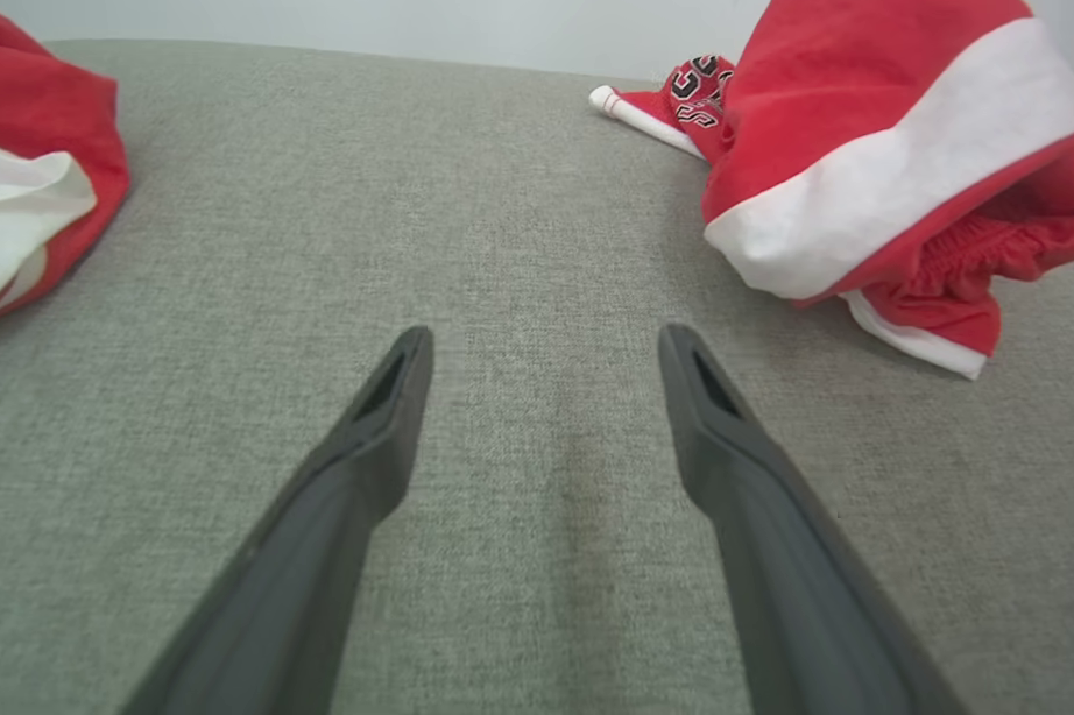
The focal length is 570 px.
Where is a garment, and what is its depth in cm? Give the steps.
Location: (894, 125)
Endpoints: (739, 272), (1039, 21)
Apparent size = √((1039 − 739)² + (272 − 21)²) = 391 px
Physical size ≈ 10.9 cm
Depth = focal length × physical size ÷ apparent size = 570 × 10.9 ÷ 391 = 15.9 cm
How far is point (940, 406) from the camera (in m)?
0.183
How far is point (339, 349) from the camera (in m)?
0.169
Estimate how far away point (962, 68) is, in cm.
15.6
